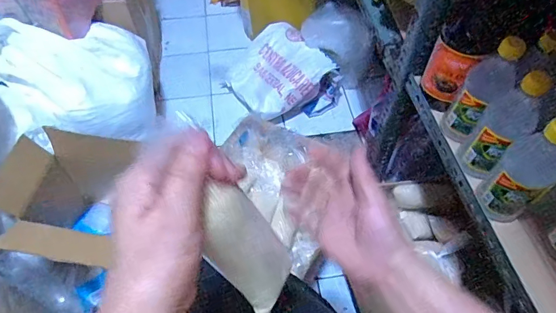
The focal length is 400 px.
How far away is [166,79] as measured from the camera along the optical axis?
1.275 m

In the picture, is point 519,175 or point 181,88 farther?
point 181,88

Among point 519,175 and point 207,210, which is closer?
point 207,210

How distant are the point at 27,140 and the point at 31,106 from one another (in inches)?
3.33

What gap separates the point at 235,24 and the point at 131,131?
63.5 centimetres

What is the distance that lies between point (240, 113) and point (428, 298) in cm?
86.6

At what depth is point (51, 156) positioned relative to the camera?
2.645ft

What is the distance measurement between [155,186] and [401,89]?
618mm

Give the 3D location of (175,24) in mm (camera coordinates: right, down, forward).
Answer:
(-363, -468, 1432)

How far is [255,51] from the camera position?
47.60 inches

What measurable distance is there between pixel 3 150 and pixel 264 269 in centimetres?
64.6

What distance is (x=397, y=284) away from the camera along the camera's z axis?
348 millimetres

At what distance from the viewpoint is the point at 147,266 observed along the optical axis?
8.47 inches

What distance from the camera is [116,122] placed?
91.3 centimetres

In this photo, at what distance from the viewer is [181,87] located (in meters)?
1.256

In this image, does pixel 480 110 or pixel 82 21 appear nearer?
pixel 480 110

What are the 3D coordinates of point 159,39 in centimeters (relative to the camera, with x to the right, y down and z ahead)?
(-39.7, -38.9, 134.7)

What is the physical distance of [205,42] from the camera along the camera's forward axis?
4.479ft

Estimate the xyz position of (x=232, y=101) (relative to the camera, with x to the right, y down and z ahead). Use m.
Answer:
(-0.132, -0.160, 1.177)

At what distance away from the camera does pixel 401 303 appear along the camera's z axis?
1.142 feet

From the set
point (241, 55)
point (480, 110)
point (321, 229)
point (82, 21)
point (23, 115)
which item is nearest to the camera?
point (321, 229)

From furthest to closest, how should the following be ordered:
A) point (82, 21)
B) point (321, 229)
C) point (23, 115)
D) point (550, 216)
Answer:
point (82, 21) → point (23, 115) → point (550, 216) → point (321, 229)

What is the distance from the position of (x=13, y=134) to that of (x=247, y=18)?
0.800 metres
